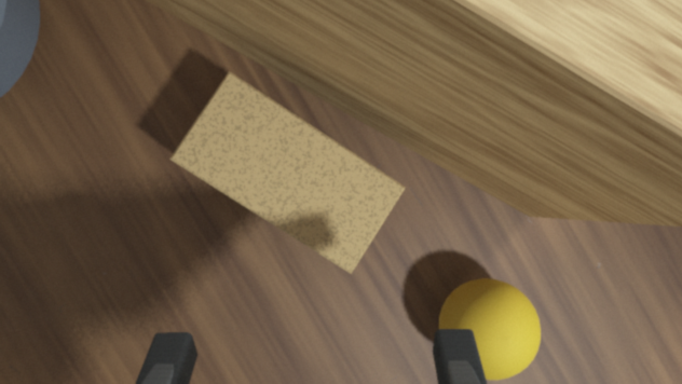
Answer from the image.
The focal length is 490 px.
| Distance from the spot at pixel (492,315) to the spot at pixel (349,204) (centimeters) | 6.8 |
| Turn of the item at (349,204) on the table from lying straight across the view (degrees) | 33 |
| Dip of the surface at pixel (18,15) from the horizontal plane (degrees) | 90 |
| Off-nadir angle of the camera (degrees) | 6 |
